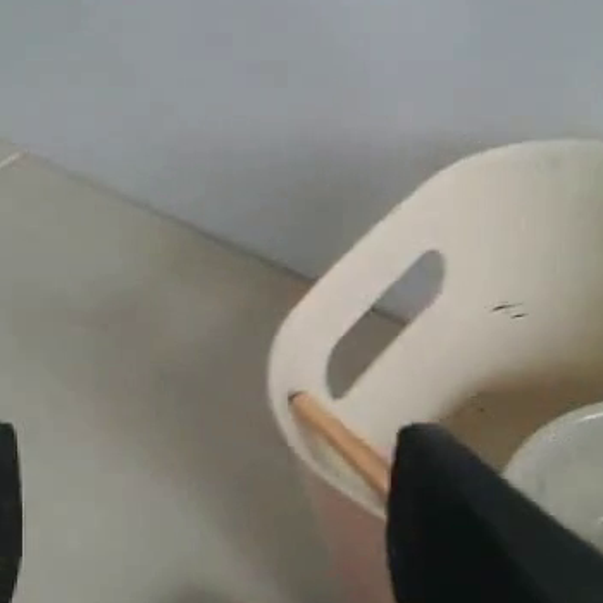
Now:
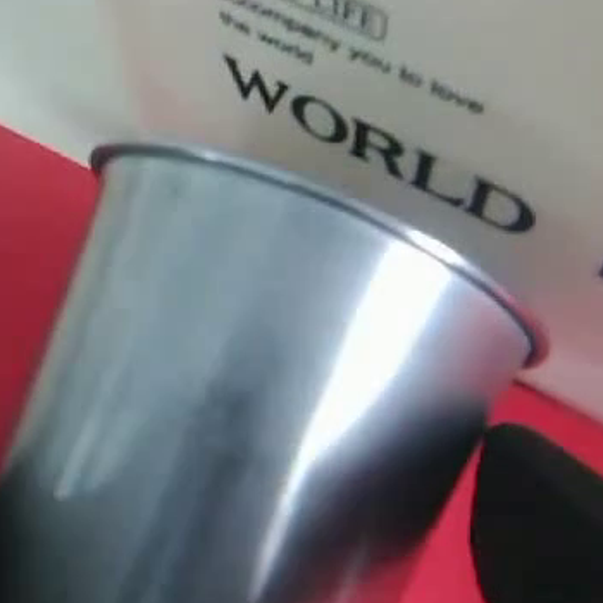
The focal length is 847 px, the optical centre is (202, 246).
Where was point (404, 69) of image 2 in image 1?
out of view
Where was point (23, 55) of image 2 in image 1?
[274, 559]
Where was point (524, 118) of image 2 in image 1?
out of view
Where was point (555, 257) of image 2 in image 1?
out of view
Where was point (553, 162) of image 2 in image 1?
out of view
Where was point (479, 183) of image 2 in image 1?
out of view
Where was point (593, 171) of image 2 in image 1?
out of view
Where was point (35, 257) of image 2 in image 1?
out of view
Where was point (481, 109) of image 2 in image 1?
out of view
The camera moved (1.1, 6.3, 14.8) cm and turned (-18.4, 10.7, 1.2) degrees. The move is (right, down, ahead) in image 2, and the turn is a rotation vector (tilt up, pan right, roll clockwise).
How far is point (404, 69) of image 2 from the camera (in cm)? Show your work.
Match in image 1: out of view, so can't triangulate
Estimated depth: about 11.2 cm
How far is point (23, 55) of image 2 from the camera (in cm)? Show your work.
Match in image 1: (274, 559)
Lens distortion: small
With the camera's turn undone = (274, 559) rotated by (18.4, -10.7, -1.2) degrees = (118, 273)
Disparity in y = 273 - 55 = 218 px
Pixels from centre = 273 - 246 = 27 px
Depth = (focal length * move down - pixels from centre * move ahead) / disparity = (847 * 6.3 - 27 * 14.8) / 218 = (5336.1 - 399.6) / 218 = 4936.5 / 218 = 22.6 cm
